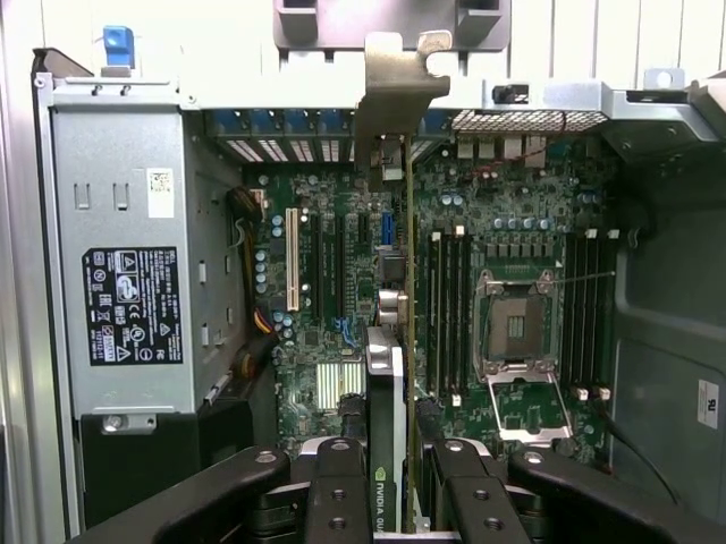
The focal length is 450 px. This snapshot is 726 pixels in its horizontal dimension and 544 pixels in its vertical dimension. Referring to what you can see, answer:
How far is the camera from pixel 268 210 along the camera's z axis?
14.94 inches

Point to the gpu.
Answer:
(382, 438)

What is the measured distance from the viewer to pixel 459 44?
1.291 ft

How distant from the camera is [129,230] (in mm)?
235

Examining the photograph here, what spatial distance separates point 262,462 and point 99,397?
0.621 feet

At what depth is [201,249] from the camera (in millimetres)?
265

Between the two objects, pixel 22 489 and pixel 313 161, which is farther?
pixel 22 489

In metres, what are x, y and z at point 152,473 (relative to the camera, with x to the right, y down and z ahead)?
(-0.117, 0.110, 0.248)

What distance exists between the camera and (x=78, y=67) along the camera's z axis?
0.806ft

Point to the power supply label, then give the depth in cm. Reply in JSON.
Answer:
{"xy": [132, 306], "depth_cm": 23.9}

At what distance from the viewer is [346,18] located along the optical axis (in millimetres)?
386

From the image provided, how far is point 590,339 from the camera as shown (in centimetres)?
40.4

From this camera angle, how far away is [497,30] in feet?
1.29

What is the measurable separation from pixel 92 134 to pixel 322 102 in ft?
0.40

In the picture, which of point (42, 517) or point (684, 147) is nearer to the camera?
point (684, 147)

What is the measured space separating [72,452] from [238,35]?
343mm

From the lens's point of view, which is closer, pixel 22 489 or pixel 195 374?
pixel 195 374

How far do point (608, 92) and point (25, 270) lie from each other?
476 millimetres

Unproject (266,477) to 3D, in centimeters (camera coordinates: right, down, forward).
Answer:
(-2.1, 4.3, 9.5)
